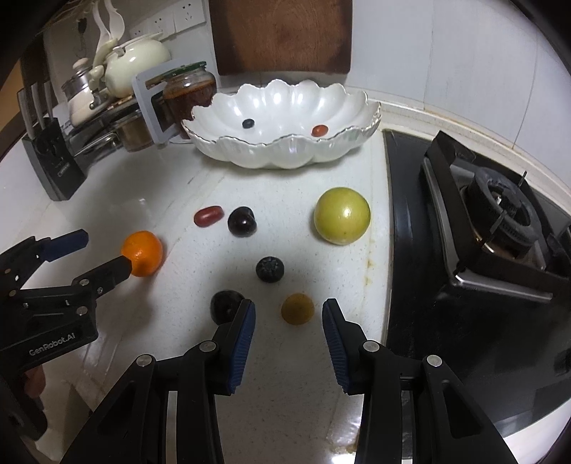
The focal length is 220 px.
In this image, the depth of the scalloped bowl is roughly 0.198 m.
The real width of the small yellow-brown fruit is roughly 0.024 m.
The estimated distance from the white counter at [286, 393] to the scalloped bowl at [286, 150] is 0.204 m.
The real-world distance between the dark plum at [225, 306] and the small yellow-brown fruit at [297, 309] is approximately 0.049 m.
